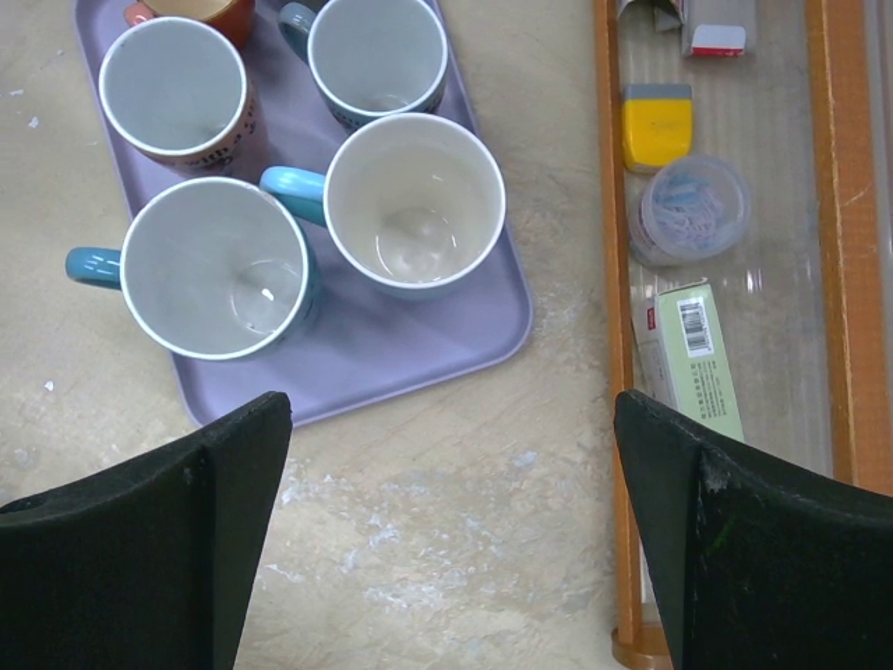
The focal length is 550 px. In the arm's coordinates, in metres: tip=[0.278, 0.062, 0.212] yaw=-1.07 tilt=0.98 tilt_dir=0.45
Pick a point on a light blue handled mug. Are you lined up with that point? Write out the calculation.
Light blue handled mug: at (377, 56)
Going straight down, the gripper lands at: (430, 394)
Gap right in the image ≈ -0.032 m
Gap up in the image ≈ 0.191 m
Image right, in the arm's axes = (cos(yaw), sin(yaw)) = (cos(-1.07), sin(-1.07)) = (0.480, -0.877)
Image up, in the arm's axes = (-sin(yaw), cos(yaw)) = (0.877, 0.480)
Move = gap right × image right + gap up × image up = -0.032 × (0.480, -0.877) + 0.191 × (0.877, 0.480) = (0.152, 0.120) m
Goal = tip + move = (0.278, 0.062) + (0.152, 0.120) = (0.430, 0.182) m
Distance to move = √(0.152² + 0.120²) = 0.194 m
Lined up (within 0.02 m)? 0.194 ≥ 0.02, so no
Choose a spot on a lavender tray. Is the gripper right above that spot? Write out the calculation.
Lavender tray: at (377, 348)
Going straight down, the gripper lands at: (430, 394)
Gap right in the image ≈ -0.034 m
Gap up in the image ≈ 0.029 m
Image right, in the arm's axes = (cos(yaw), sin(yaw)) = (cos(-1.07), sin(-1.07)) = (0.480, -0.877)
Image up, in the arm's axes = (-sin(yaw), cos(yaw)) = (0.877, 0.480)
Move = gap right × image right + gap up × image up = -0.034 × (0.480, -0.877) + 0.029 × (0.877, 0.480) = (0.009, 0.044) m
Goal = tip + move = (0.278, 0.062) + (0.009, 0.044) = (0.287, 0.106) m
Distance to move = √(0.009² + 0.044²) = 0.045 m
Lined up (within 0.02 m)? 0.045 ≥ 0.02, so no
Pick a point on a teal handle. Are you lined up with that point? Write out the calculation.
Teal handle: at (94, 265)
Going straight down, the gripper lands at: (430, 394)
Gap right in the image ≈ -0.158 m
Gap up in the image ≈ 0.060 m
Image right, in the arm's axes = (cos(yaw), sin(yaw)) = (cos(-1.07), sin(-1.07)) = (0.480, -0.877)
Image up, in the arm's axes = (-sin(yaw), cos(yaw)) = (0.877, 0.480)
Move = gap right × image right + gap up × image up = -0.158 × (0.480, -0.877) + 0.060 × (0.877, 0.480) = (-0.023, 0.167) m
Goal = tip + move = (0.278, 0.062) + (-0.023, 0.167) = (0.255, 0.229) m
Distance to move = √((-0.023)² + 0.167²) = 0.169 m
Lined up (within 0.02 m)? 0.169 ≥ 0.02, so no
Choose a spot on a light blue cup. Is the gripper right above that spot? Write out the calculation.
Light blue cup: at (408, 201)
Going straight down, the gripper lands at: (430, 394)
Gap right in the image ≈ -0.015 m
Gap up in the image ≈ 0.115 m
Image right, in the arm's axes = (cos(yaw), sin(yaw)) = (cos(-1.07), sin(-1.07)) = (0.480, -0.877)
Image up, in the arm's axes = (-sin(yaw), cos(yaw)) = (0.877, 0.480)
Move = gap right × image right + gap up × image up = -0.015 × (0.480, -0.877) + 0.115 × (0.877, 0.480) = (0.094, 0.068) m
Goal = tip + move = (0.278, 0.062) + (0.094, 0.068) = (0.372, 0.130) m
Distance to move = √(0.094² + 0.068²) = 0.116 m
Lined up (within 0.02 m)? 0.116 ≥ 0.02, so no
